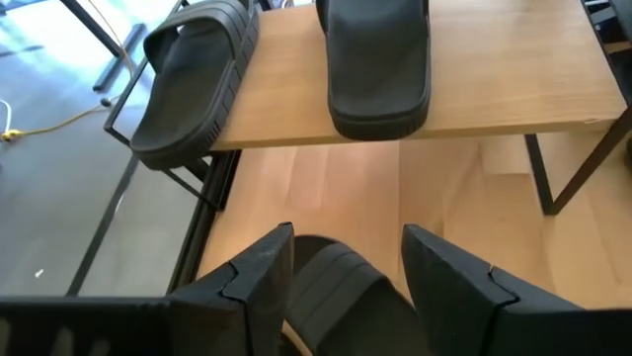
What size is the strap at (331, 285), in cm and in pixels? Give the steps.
True span ≈ 9.1 cm
Opposite edges: (292, 326), (360, 256)
Apparent span = sqrt((360 - 292)^2 + (326 - 256)^2) = 98 px
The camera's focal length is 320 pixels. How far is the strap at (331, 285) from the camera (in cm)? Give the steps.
Distance = focal length * true span / apparent span = 320 * 9.1 / 98 = 29.7 cm
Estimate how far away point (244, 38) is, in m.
0.320
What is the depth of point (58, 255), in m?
1.631
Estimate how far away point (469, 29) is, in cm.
28.6
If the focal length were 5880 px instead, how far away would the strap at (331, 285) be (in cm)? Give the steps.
Distance = focal length * true span / apparent span = 5880 * 9.1 / 98 = 546.0 cm
